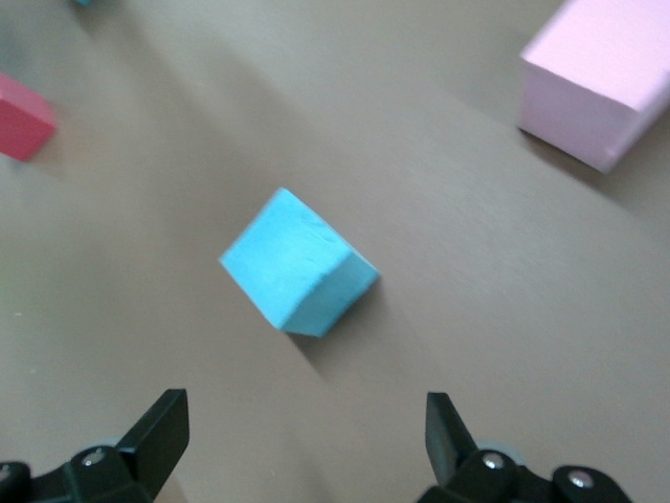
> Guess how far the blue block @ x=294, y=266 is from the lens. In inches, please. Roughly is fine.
9 in
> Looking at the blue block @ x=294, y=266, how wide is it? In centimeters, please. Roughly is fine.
8 cm
